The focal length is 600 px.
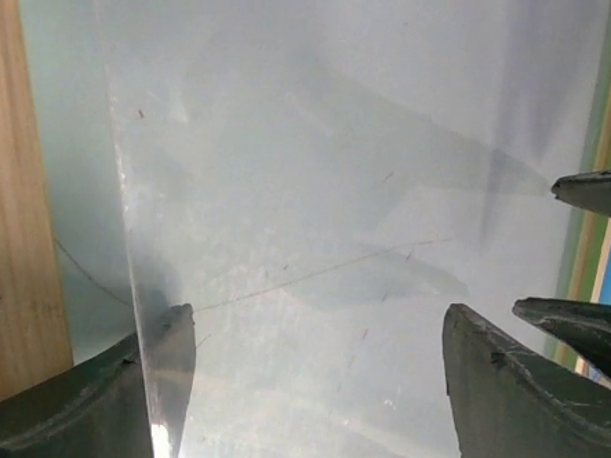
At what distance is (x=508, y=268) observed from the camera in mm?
297

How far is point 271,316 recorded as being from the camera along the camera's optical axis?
17.8 cm

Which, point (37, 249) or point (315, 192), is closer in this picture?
point (37, 249)

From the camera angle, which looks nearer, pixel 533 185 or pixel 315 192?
pixel 315 192

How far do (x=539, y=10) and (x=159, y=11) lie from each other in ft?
0.59

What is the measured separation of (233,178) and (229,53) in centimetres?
3.1

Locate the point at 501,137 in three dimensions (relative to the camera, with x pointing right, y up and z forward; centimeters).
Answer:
(8.4, 3.9, 25.1)

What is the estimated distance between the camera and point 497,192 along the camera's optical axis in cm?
26.3

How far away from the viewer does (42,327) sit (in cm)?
12.3

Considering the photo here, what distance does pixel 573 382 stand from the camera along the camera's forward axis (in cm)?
9.3

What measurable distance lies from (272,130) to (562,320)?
0.509 ft

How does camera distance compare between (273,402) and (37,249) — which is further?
(273,402)

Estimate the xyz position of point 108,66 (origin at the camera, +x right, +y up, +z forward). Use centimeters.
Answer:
(-4.0, 3.3, 12.2)

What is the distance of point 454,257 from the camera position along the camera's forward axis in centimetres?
25.1

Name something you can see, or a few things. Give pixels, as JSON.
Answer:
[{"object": "clear pane", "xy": [326, 119]}]

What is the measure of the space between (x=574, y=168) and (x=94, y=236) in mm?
276

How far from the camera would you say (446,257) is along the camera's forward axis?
0.25m

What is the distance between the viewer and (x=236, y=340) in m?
0.17
